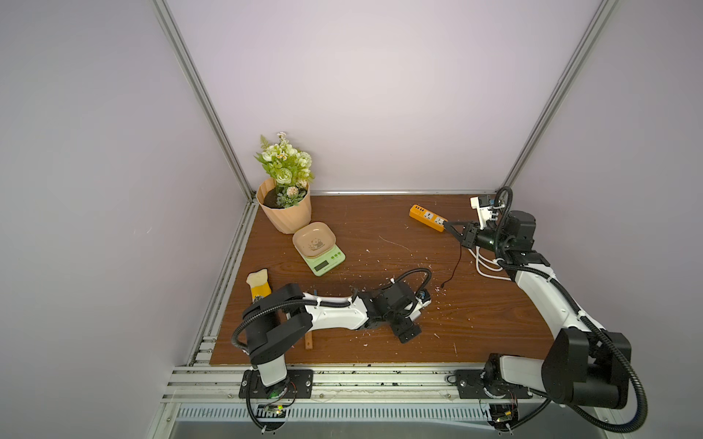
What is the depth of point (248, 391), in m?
0.72
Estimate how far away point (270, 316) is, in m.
0.48
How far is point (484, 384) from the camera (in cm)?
72.8
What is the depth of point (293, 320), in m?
0.46
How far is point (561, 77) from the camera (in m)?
0.86
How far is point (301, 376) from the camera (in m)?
0.76
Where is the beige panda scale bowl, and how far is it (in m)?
(314, 239), 1.028 m
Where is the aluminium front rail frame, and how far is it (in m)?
(333, 383), 0.766 m
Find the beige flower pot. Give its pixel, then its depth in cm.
(297, 218), 99.2 cm
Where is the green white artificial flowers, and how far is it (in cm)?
(290, 168), 94.0 cm
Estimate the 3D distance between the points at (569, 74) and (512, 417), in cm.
102.3
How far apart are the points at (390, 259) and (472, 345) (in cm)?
38.3
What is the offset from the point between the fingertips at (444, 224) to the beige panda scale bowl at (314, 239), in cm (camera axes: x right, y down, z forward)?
-43.0, 6.2, 23.5
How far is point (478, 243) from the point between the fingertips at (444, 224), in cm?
11.1
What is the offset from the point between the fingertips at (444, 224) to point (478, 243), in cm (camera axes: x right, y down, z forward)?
6.8, 4.8, -7.4
